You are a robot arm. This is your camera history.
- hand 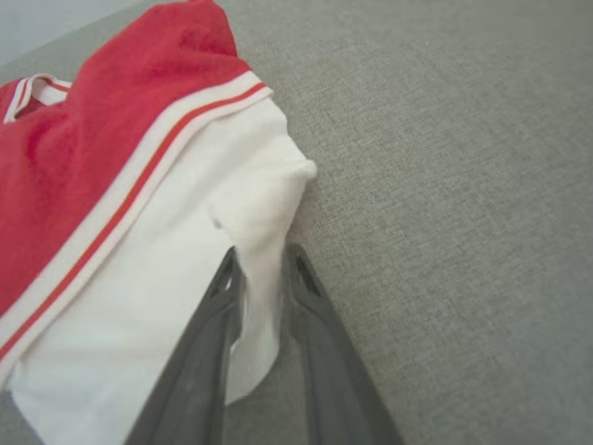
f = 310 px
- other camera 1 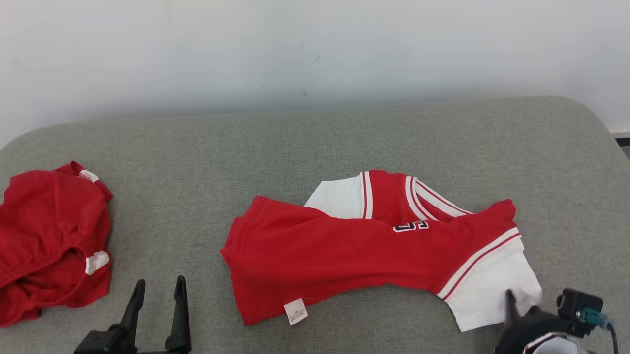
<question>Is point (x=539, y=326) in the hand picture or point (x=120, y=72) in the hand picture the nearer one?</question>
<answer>point (x=539, y=326) in the hand picture</answer>
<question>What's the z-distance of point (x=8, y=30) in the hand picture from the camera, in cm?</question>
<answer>39.1</answer>
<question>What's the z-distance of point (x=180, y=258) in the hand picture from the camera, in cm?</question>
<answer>11.2</answer>
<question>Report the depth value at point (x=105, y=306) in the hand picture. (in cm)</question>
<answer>10.5</answer>
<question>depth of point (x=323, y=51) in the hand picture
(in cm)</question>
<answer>18.0</answer>
